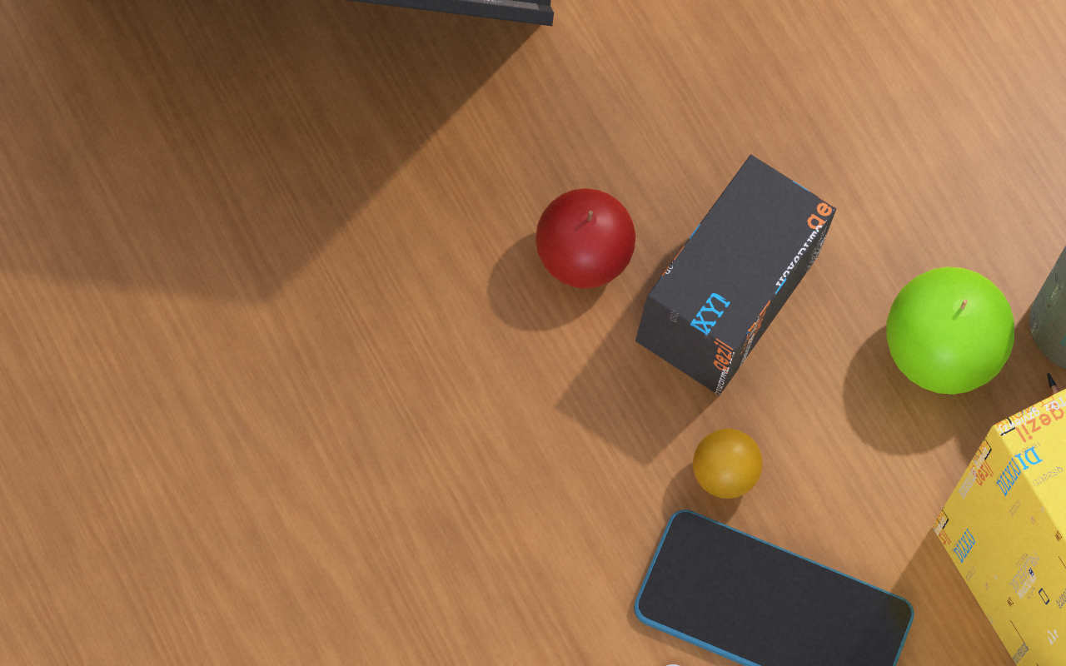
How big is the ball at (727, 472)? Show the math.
Physical size ≈ 4.2 cm
Opposite edges: (727, 429), (727, 498)
Size in the image = 498 - 429 = 69 px
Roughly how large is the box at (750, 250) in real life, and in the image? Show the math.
Physical size ≈ 13.7 cm
Opposite edges: (670, 363), (797, 184)
Size in the image = √((797 - 670)² + (363 - 184)²) = 219 px
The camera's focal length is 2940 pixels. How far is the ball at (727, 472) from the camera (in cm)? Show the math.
Distance = focal length × physical size / size in the image = 2940 × 4.2 / 69 = 179.0 cm
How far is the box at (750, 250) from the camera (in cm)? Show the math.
Distance = focal length × physical size / size in the image = 2940 × 13.7 / 219 = 183.9 cm
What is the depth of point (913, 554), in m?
1.81
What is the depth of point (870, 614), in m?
1.78
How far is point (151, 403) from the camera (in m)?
1.81
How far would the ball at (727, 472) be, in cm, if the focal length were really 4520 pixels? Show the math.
Distance = focal length × physical size / size in the image = 4520 × 4.2 / 69 = 275.1 cm
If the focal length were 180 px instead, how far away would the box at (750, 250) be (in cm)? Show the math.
Distance = focal length × physical size / size in the image = 180 × 13.7 / 219 = 11.3 cm
